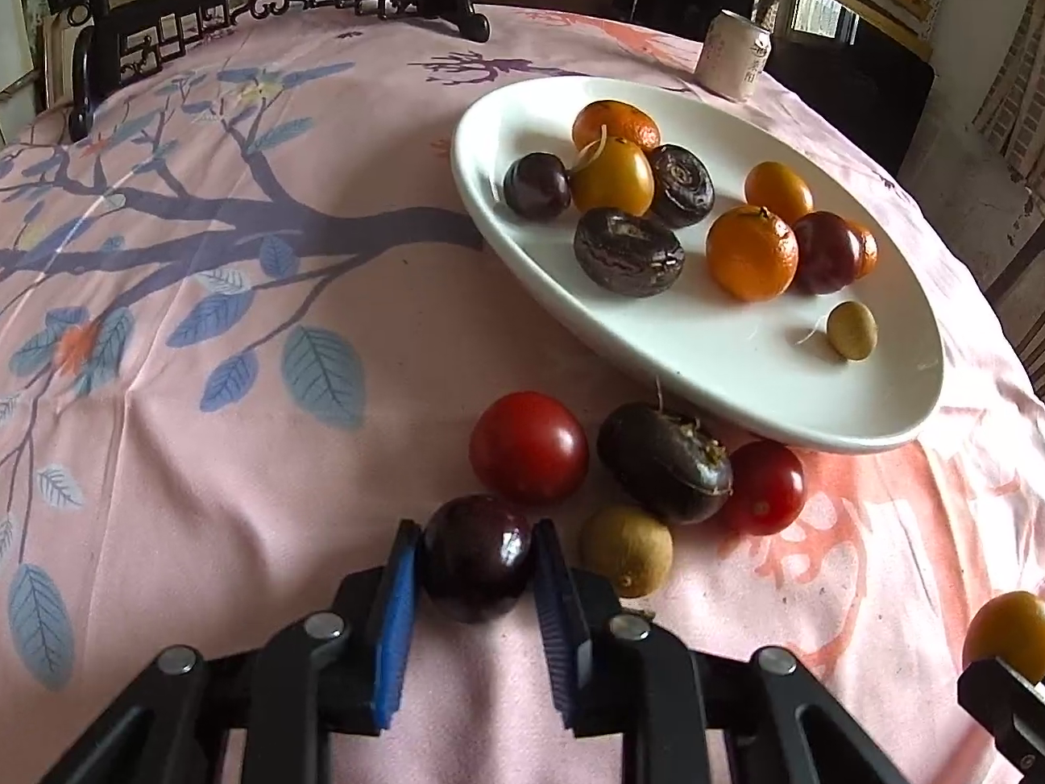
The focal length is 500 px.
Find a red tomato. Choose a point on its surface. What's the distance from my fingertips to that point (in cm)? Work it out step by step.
Where the fingertips would meet: pixel (472, 536), depth ≈ 13.1 cm
Red tomato: pixel (528, 446), depth ≈ 12.0 cm
Forward = object depth − fingertip depth = 12.0 − 13.1 = -1.1 cm
Right of the fingertips ≈ 1.4 cm
Down from the fingertips ≈ -2.5 cm
Distance = √(forward² + right² + down²) = √((-1.1)² + 1.4² + (-2.5)²) = 3.1 cm
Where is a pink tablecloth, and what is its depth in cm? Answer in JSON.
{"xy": [168, 508], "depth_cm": 12.3}
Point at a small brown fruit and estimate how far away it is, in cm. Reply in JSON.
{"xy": [626, 551], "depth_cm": 11.2}
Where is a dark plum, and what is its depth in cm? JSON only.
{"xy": [478, 556], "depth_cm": 10.6}
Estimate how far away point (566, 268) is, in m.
0.178
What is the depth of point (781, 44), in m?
1.551
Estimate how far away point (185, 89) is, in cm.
28.9
